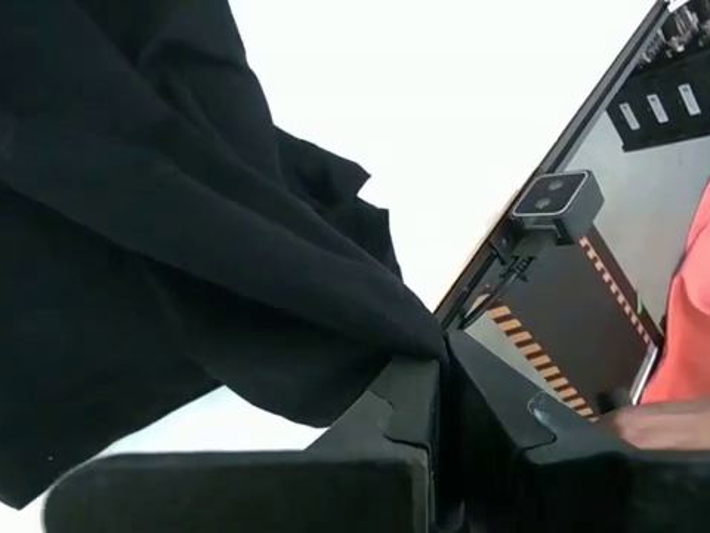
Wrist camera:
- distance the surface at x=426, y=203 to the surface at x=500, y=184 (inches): 2.7
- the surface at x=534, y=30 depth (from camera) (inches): 14.0
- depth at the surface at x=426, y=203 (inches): 11.9
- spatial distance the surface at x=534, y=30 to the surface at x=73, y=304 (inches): 13.9
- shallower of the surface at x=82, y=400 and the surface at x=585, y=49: surface at x=82, y=400
